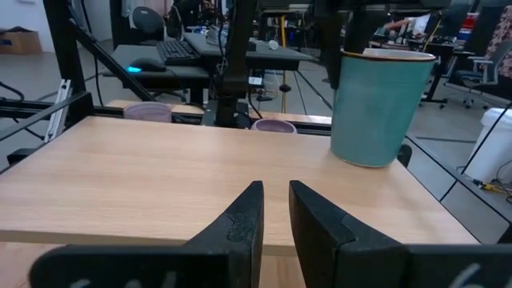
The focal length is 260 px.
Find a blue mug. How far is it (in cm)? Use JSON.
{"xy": [385, 74], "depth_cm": 25.0}
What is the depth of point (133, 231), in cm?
18.8
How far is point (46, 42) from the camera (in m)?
3.94
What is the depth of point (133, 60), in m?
0.98
